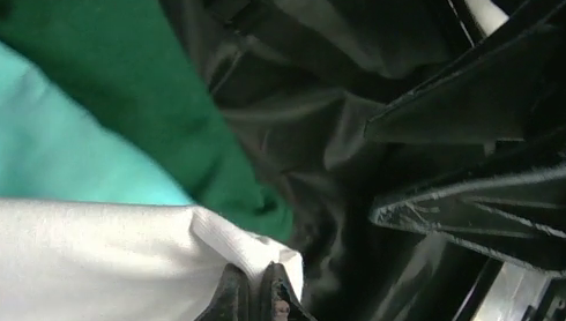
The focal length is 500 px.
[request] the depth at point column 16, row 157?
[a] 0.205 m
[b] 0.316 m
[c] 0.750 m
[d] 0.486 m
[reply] a
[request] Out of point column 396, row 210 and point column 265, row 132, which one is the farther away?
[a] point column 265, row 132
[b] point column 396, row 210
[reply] a
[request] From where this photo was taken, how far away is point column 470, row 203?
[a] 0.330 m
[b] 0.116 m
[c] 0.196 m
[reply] c
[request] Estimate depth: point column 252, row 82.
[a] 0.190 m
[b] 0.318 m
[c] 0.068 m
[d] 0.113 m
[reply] b
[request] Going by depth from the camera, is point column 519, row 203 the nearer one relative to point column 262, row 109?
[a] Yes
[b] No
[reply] a
